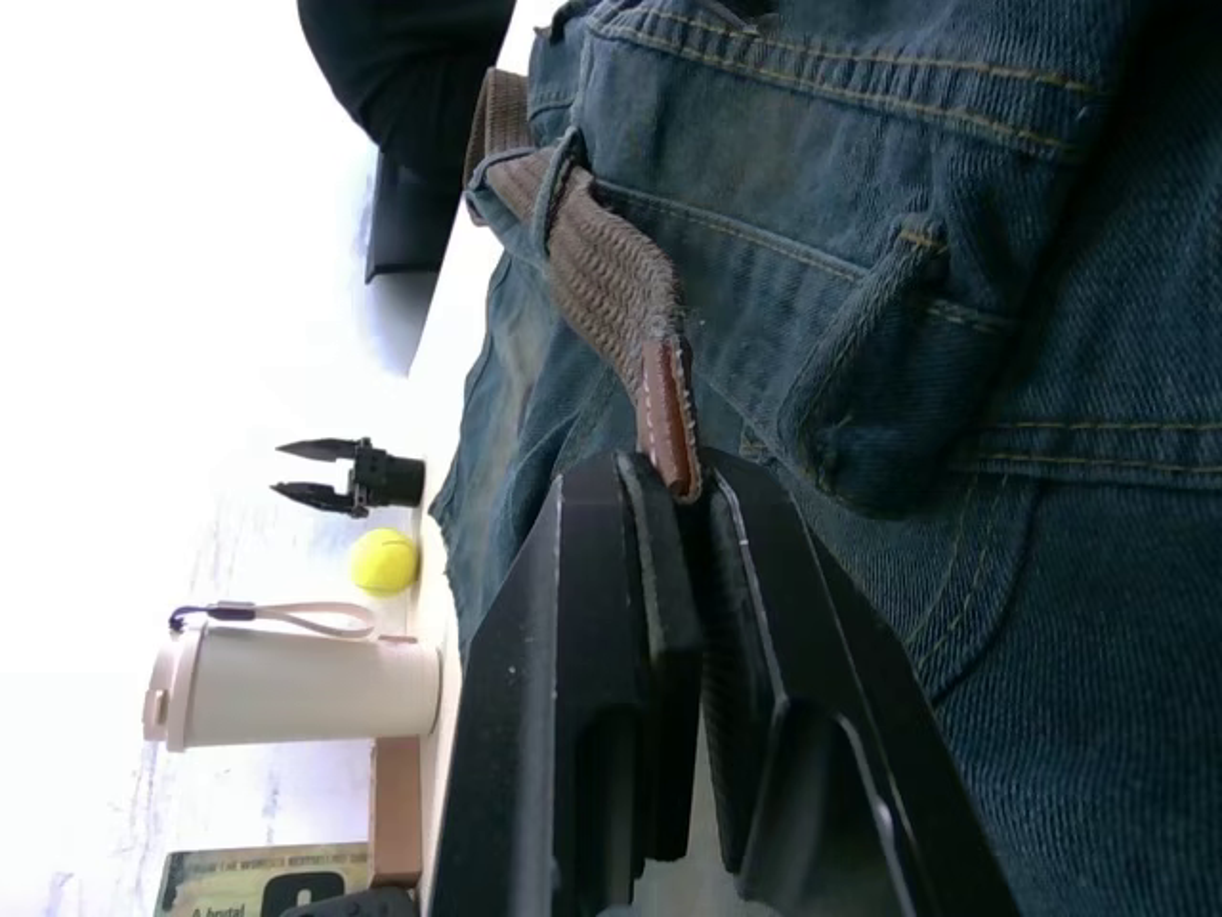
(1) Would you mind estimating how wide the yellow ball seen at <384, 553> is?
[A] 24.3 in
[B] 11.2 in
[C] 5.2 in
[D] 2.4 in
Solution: [D] 2.4 in
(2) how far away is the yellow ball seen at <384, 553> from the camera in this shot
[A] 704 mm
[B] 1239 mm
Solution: [A] 704 mm
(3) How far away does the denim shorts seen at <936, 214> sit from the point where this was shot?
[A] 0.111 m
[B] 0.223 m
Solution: [A] 0.111 m
